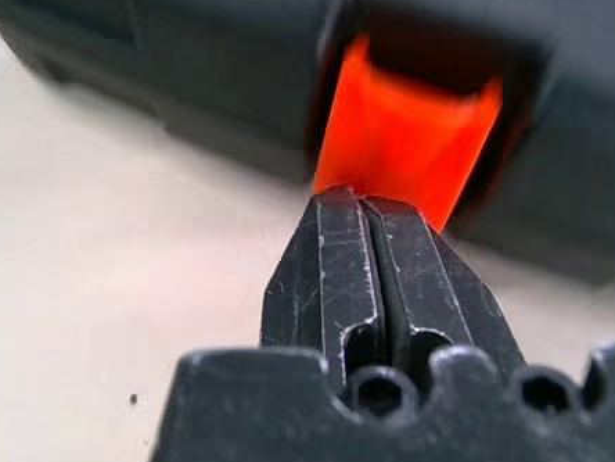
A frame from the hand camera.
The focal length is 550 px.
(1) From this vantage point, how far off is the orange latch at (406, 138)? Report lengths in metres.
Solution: 0.086 m
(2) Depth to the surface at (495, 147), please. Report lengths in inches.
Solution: 3.8 in
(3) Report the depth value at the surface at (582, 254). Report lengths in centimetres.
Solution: 11.2 cm
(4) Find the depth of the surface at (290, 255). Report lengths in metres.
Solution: 0.077 m
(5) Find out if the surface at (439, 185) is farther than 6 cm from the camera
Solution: yes
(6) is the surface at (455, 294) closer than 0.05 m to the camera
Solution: no
